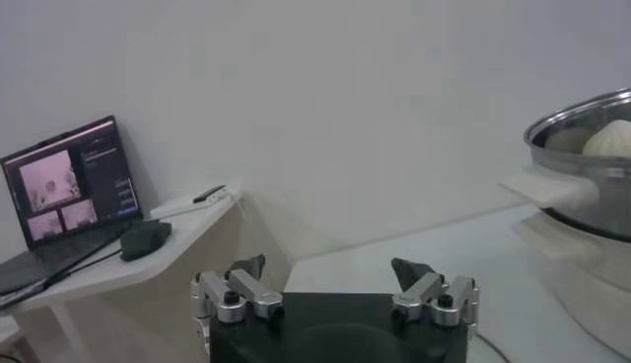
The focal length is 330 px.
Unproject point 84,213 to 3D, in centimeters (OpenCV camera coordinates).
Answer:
(-57.8, 7.6, 79.8)

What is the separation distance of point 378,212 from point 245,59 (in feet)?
1.436

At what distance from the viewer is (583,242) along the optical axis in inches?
11.63

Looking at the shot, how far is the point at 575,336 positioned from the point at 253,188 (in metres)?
0.612

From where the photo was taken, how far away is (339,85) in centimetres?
66.9

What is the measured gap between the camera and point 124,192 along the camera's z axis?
769 mm

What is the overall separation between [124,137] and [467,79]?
2.548 feet

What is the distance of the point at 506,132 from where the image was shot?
63.9cm

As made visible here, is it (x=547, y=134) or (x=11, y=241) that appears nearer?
(x=547, y=134)

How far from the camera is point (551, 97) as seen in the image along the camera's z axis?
0.610 metres

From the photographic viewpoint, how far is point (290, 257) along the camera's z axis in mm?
790

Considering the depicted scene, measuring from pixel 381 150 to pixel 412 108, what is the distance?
0.106m

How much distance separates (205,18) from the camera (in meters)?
0.675

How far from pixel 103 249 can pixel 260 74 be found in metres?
0.467

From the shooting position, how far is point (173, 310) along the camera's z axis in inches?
35.29

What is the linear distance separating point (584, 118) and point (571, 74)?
263 millimetres

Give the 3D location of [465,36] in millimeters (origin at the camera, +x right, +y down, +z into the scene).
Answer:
(281, -277, 608)

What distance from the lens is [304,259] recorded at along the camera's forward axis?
2.536 ft

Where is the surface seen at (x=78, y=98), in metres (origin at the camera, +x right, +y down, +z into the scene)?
(-0.572, -0.203, 0.769)

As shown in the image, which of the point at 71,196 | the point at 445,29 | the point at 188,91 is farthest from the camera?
the point at 71,196

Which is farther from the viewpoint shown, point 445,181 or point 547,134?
point 445,181

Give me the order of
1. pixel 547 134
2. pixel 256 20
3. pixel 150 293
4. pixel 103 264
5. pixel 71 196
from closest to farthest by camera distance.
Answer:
pixel 547 134
pixel 103 264
pixel 256 20
pixel 71 196
pixel 150 293

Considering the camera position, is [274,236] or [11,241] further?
[11,241]
